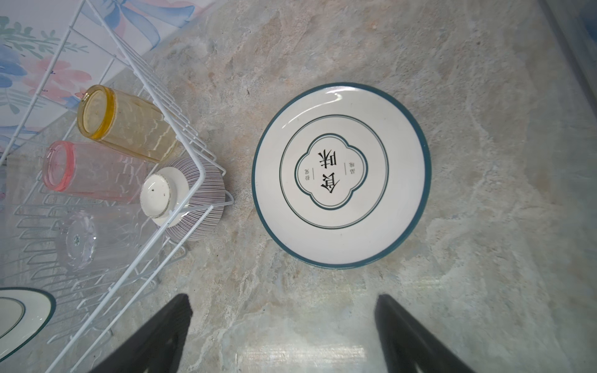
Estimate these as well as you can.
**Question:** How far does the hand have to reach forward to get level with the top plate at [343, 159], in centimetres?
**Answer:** 15 centimetres

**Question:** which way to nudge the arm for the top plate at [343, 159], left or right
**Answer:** right

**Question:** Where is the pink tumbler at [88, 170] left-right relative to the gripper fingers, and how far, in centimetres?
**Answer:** left by 25 centimetres

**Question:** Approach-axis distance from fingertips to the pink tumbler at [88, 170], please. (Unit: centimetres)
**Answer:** 20 centimetres

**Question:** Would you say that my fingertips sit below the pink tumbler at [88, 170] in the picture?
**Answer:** yes

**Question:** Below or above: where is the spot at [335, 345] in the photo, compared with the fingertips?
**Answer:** below

